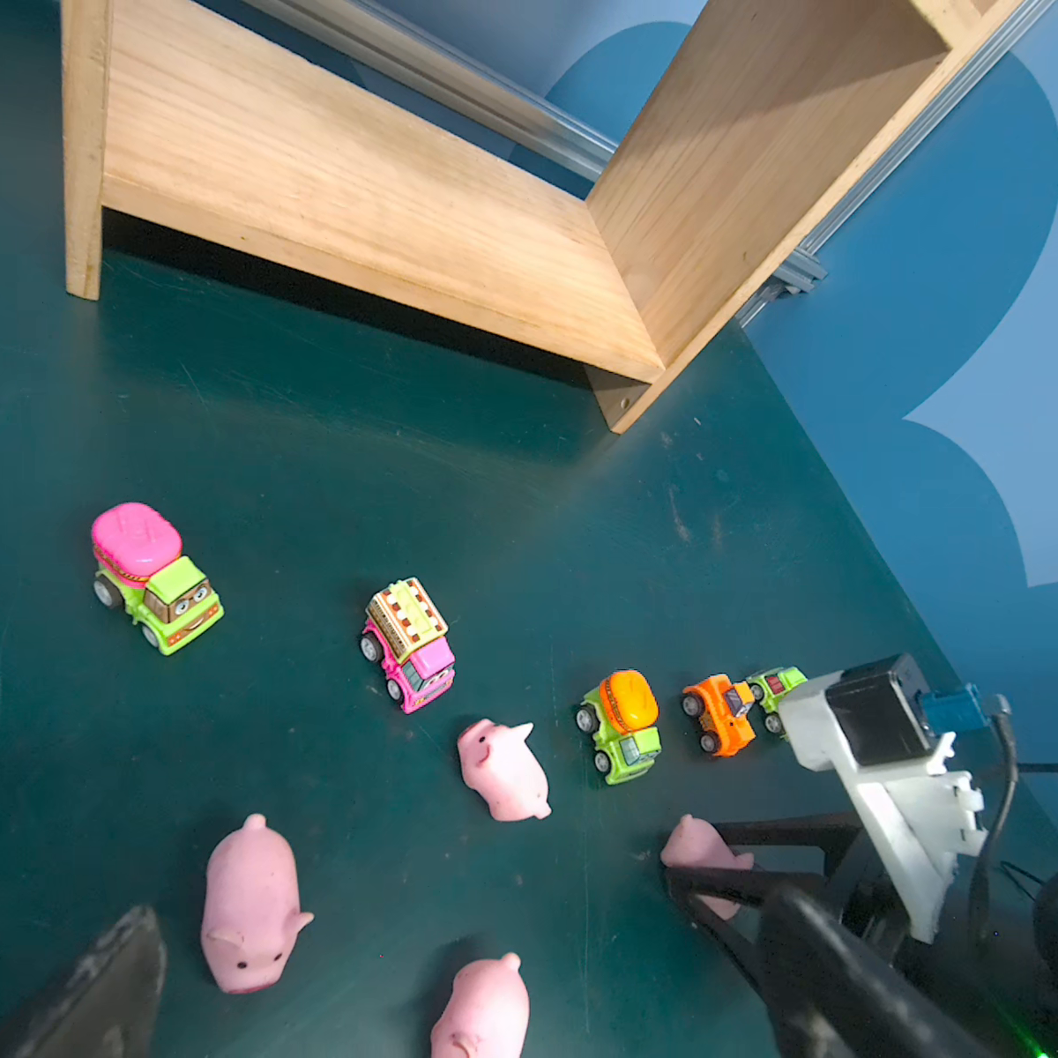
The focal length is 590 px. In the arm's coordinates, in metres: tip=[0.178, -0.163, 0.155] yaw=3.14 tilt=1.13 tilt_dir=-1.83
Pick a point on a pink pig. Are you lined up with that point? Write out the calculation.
Pink pig: at (253, 920)
Going straight down, the gripper lands at: (252, 981)
Offset right in the image ~ -0.004 m
Offset up in the image ~ 0.015 m
Image right, in the arm's axes = (cos(yaw), sin(yaw)) = (cos(3.14), sin(3.14)) = (-1.000, 0.002)
Image up, in the arm's axes = (-sin(yaw), cos(yaw)) = (-0.002, -1.000)
Move = offset right * image right + offset up * image up = -0.004 * (-1.000, 0.002) + 0.015 * (-0.002, -1.000) = (0.004, -0.015) m
Goal = tip + move = (0.178, -0.163) + (0.004, -0.015) = (0.182, -0.178) m
Distance to move = sqrt(0.004**2 + (-0.015)**2) = 0.016 m
Lined up (within 0.02 m)? 0.016 < 0.02, so yes
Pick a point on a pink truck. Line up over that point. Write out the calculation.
Pink truck: at (406, 644)
Going straight down, the gripper lands at: (252, 981)
Offset right in the image ~ 0.042 m
Offset up in the image ~ 0.116 m
Image right, in the arm's axes = (cos(yaw), sin(yaw)) = (cos(3.14), sin(3.14)) = (-1.000, 0.002)
Image up, in the arm's axes = (-sin(yaw), cos(yaw)) = (-0.002, -1.000)
Move = offset right * image right + offset up * image up = 0.042 * (-1.000, 0.002) + 0.116 * (-0.002, -1.000) = (-0.042, -0.116) m
Goal = tip + move = (0.178, -0.163) + (-0.042, -0.116) = (0.136, -0.279) m
Distance to move = sqrt((-0.042)**2 + (-0.116)**2) = 0.123 m
Lined up before moving (within 0.02 m)? 0.123 >= 0.02, so no
